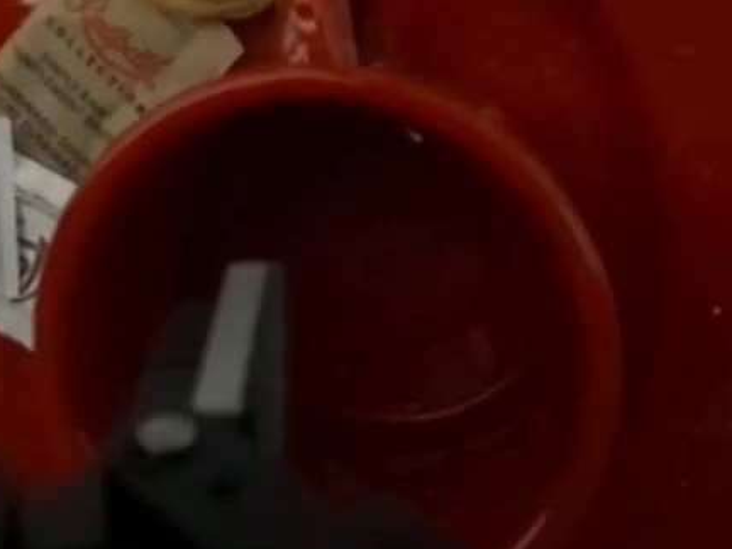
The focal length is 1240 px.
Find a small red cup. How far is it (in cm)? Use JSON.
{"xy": [319, 168], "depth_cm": 27.3}
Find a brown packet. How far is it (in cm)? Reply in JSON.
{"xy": [100, 58], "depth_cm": 27.7}
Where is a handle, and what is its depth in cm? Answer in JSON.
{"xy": [319, 44], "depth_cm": 20.4}
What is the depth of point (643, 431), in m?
0.258
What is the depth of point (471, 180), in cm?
26.6
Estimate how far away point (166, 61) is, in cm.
27.4
